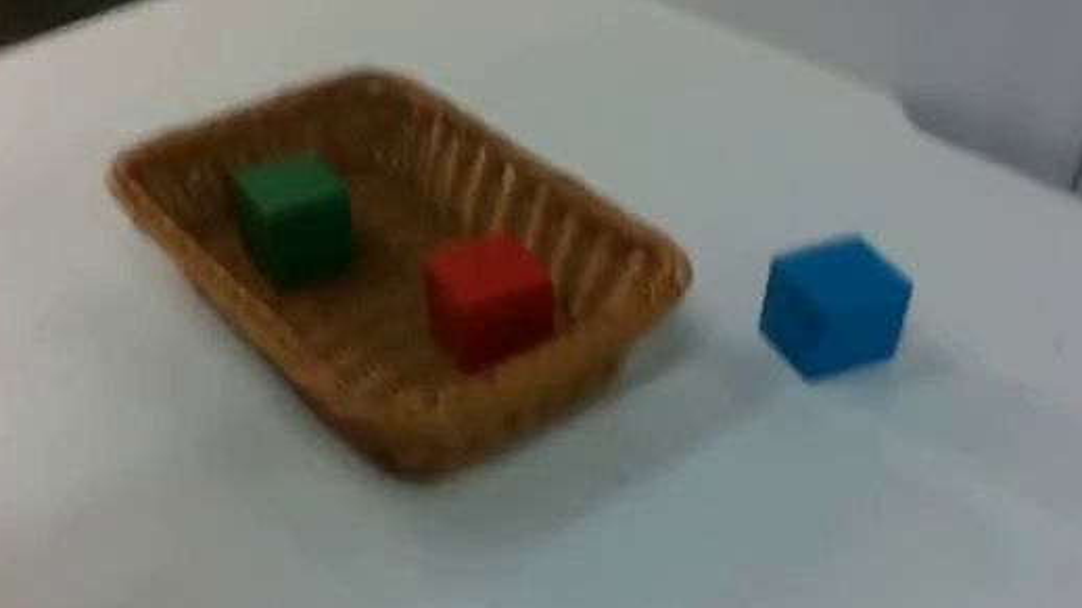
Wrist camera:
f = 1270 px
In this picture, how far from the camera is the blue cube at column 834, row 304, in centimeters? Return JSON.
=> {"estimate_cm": 60.6}
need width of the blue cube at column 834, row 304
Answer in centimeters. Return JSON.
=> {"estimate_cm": 7.7}
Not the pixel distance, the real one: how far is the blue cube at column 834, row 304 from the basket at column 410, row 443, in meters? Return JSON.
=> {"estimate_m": 0.215}
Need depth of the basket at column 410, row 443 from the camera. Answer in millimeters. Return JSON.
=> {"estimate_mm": 562}
